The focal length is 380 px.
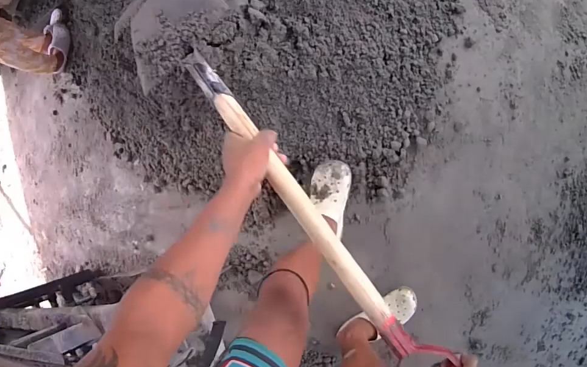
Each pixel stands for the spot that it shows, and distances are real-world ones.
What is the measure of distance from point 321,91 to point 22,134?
5.966 ft

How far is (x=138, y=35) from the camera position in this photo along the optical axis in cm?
67.3

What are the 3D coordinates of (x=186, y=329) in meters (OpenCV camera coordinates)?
(-0.119, 0.180, 0.421)

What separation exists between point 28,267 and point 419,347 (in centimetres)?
231.5

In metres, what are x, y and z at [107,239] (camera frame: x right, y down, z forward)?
(-0.856, 0.286, 1.611)

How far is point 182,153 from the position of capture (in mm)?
1270

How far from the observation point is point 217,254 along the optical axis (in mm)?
480

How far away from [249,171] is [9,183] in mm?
2113

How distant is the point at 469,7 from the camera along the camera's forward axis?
103.0 cm

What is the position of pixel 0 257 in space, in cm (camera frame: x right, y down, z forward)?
(-198.9, 61.8, 204.0)

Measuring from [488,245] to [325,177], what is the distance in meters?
0.608

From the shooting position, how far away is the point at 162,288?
0.406 metres

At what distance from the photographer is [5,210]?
1955 mm

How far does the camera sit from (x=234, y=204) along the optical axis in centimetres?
52.4

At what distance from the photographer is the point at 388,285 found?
1262mm

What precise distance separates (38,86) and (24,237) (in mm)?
962

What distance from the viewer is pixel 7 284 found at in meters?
2.067
